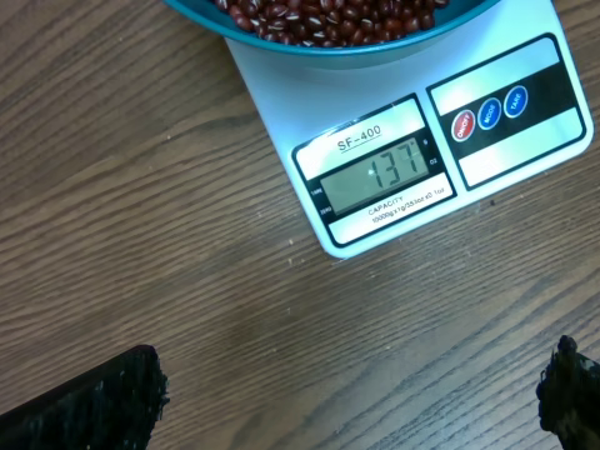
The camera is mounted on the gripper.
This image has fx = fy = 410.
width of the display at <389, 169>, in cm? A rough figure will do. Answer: Approximately 2 centimeters
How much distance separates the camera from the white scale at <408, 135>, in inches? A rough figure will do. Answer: Approximately 8 inches
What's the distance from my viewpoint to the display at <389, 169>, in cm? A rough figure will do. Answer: Approximately 21 centimeters
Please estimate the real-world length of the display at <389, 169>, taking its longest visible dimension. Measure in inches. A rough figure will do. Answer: Approximately 2 inches
